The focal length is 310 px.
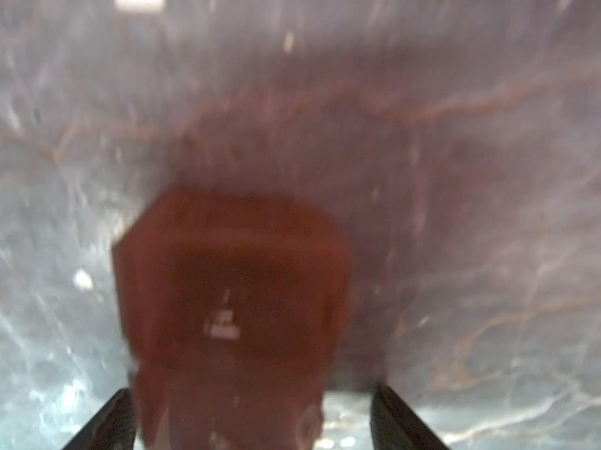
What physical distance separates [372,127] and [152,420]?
7.3 centimetres

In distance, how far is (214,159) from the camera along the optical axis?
6.5 cm

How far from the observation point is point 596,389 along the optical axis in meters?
0.106

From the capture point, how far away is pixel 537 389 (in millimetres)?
104

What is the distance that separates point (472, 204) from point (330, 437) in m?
0.081

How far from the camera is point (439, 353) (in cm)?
9.4

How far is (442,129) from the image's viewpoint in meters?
0.068

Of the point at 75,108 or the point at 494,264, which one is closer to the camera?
the point at 75,108

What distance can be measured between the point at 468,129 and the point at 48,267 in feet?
0.329

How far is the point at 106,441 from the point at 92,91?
0.077m

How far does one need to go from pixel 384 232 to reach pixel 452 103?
27 mm

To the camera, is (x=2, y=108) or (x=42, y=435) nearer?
(x=2, y=108)

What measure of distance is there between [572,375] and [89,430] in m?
0.131

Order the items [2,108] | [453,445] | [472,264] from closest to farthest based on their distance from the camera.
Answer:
[2,108] → [472,264] → [453,445]

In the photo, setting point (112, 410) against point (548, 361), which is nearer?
point (112, 410)

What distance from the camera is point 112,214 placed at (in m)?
0.067

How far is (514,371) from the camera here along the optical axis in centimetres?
9.9

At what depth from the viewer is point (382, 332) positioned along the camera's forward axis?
8.8 centimetres

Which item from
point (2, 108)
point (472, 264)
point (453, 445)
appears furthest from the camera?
point (453, 445)

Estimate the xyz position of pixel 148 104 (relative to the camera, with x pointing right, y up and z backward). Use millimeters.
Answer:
(-31, 23, -59)

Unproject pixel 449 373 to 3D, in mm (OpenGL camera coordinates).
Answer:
(41, -40, -98)

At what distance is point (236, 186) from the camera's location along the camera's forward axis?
0.067 meters

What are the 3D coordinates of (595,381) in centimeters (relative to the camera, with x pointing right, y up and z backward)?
(8.2, -4.2, -10.4)
